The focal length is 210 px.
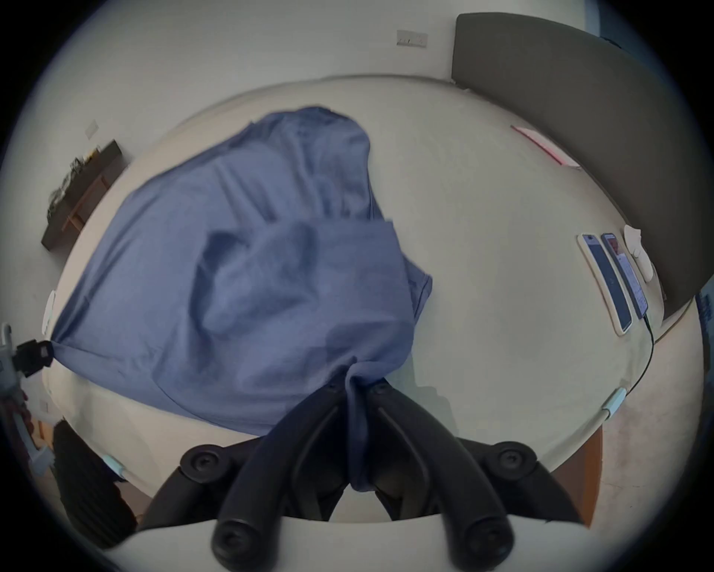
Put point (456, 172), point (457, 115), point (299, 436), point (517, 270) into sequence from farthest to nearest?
1. point (457, 115)
2. point (456, 172)
3. point (517, 270)
4. point (299, 436)

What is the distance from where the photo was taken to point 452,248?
0.587 ft

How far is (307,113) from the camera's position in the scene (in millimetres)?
301

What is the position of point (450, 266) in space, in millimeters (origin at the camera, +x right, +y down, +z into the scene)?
(82, -18, 173)

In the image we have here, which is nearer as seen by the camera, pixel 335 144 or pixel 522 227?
pixel 522 227

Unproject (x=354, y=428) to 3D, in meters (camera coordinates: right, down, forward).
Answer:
(-0.001, 0.066, 0.085)

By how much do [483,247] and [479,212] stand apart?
0.053 metres

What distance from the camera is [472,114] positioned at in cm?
40.4

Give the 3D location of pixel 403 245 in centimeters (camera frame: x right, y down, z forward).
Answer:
(4.2, -3.7, 18.4)

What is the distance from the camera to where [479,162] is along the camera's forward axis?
0.849ft

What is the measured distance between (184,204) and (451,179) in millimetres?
388

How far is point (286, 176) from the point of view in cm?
23.1

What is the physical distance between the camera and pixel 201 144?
389 mm

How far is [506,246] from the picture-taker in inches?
7.06

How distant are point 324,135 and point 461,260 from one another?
276 mm

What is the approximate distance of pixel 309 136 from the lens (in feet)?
0.882

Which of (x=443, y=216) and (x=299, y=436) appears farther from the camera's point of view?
(x=443, y=216)

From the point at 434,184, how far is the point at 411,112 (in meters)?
0.319

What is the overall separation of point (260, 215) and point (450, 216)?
203 millimetres

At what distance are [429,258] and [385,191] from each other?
95 millimetres

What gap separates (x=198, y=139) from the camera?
42.8 cm

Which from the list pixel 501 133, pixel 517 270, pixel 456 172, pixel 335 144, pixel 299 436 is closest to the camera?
pixel 299 436

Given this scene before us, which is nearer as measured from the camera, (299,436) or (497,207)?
(299,436)
